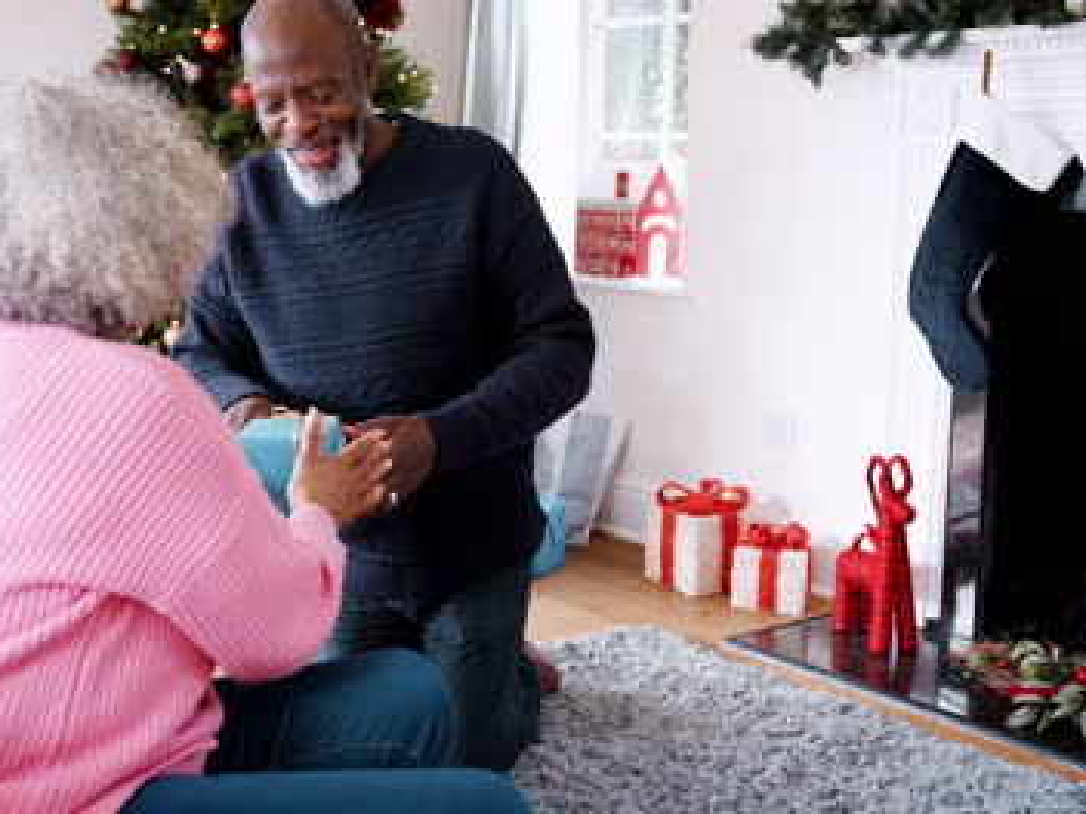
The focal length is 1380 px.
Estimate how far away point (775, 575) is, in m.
3.506
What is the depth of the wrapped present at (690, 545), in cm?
369.1
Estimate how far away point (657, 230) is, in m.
4.188
